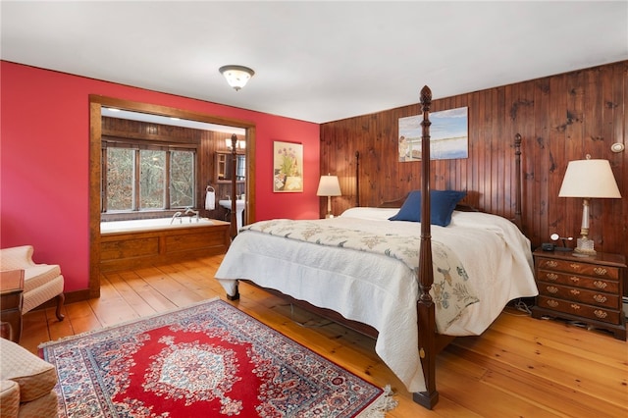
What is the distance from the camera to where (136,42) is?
2.50 meters

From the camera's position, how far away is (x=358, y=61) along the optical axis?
283cm

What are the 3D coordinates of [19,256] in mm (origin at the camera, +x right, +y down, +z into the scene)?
(-2529, 408, 2691)

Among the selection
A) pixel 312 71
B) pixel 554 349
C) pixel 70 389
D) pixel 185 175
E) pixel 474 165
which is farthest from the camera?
pixel 185 175

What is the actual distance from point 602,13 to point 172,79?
3.67m

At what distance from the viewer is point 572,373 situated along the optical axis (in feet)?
6.46

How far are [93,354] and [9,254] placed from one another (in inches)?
51.9

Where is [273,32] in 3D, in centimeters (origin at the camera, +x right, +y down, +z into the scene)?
(-30, -130, 231)

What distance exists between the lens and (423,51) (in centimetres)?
262

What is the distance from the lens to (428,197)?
1758 millimetres

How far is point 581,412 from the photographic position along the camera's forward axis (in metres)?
1.63

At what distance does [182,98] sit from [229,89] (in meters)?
0.72

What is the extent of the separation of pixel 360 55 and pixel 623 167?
99.5 inches

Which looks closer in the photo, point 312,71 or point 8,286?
point 8,286

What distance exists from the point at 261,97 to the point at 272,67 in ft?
3.52

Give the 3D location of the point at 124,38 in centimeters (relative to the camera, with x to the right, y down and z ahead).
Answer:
(-148, -132, 244)

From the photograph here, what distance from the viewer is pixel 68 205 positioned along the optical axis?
3.23m

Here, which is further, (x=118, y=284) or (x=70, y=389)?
(x=118, y=284)

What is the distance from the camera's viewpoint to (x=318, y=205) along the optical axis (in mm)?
5703

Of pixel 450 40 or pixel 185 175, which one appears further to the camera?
pixel 185 175

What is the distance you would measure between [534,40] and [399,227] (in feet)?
6.10

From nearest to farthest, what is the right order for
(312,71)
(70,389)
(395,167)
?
(70,389) → (312,71) → (395,167)

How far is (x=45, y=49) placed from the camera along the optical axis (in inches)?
104
